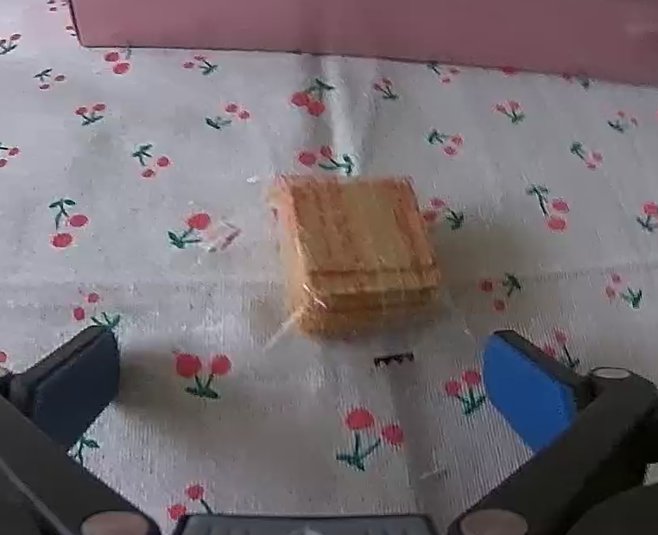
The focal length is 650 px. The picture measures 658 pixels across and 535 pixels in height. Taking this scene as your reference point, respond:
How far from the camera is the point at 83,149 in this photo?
19.7 cm

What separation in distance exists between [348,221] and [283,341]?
0.034 m

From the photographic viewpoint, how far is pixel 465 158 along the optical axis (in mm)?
209

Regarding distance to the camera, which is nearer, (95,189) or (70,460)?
(70,460)

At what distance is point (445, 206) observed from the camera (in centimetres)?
19.6

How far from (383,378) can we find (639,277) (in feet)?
0.296

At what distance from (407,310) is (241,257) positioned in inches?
1.92

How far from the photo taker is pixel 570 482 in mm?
72

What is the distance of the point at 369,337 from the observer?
16.4cm

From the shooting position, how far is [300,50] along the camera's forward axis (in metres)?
0.232

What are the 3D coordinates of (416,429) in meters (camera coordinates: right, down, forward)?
(0.021, 0.039, 0.151)

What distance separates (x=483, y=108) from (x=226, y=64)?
95mm

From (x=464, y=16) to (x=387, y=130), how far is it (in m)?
0.055

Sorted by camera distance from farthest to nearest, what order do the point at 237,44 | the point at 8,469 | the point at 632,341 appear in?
1. the point at 237,44
2. the point at 632,341
3. the point at 8,469

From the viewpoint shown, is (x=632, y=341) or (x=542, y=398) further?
(x=632, y=341)

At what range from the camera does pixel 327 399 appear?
0.153 m

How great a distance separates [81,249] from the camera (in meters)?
0.174

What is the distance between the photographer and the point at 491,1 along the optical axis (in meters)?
0.214

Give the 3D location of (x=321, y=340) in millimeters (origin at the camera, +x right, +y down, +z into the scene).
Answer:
(-2, 19, 162)

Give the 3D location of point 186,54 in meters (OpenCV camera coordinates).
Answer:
(-0.053, -0.078, 0.226)

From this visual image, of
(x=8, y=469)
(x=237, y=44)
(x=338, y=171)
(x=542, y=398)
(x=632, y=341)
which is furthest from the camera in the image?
(x=237, y=44)

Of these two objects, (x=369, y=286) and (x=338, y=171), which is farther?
(x=338, y=171)

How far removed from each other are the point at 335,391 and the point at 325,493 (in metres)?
0.026
